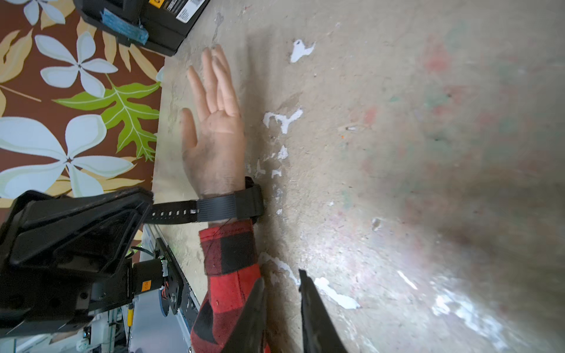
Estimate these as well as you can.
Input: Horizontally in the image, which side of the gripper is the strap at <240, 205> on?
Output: Left
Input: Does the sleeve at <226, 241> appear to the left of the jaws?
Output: Yep
